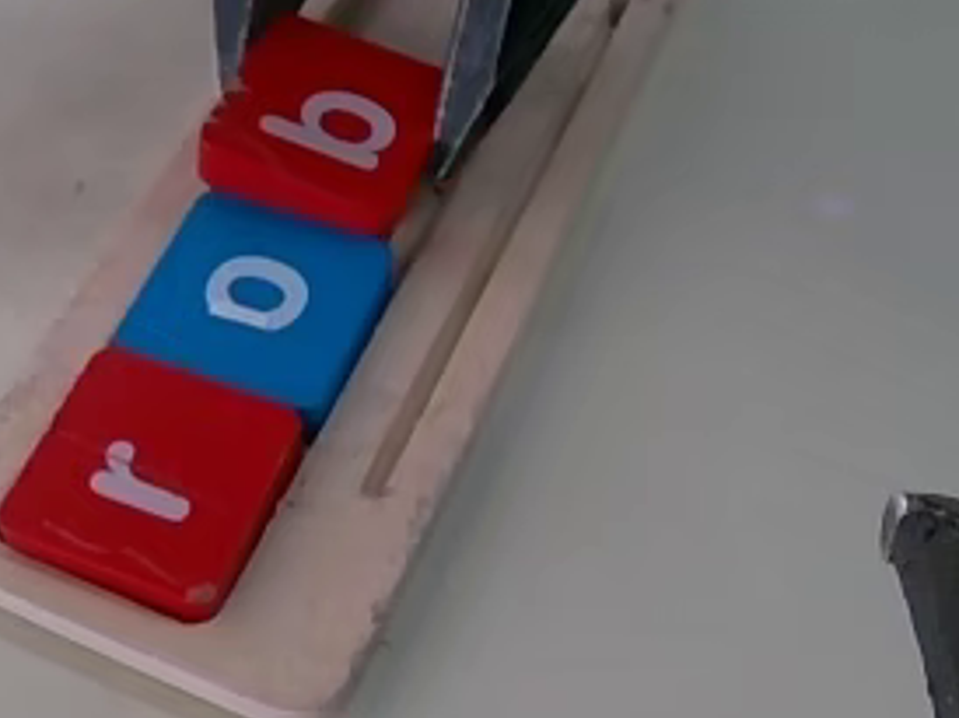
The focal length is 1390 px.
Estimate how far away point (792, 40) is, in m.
0.242
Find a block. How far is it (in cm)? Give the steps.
Location: (260, 299)
Edges: (164, 255), (362, 344)
Size in pixels = sqrt((362 - 164)**2 + (344 - 255)**2) = 217 px
True size ~ 3.2 cm
Depth = focal length * true size / size in pixels = 1390 * 3.2 / 217 = 20.5 cm
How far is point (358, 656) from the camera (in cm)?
17.9
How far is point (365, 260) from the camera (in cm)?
20.3
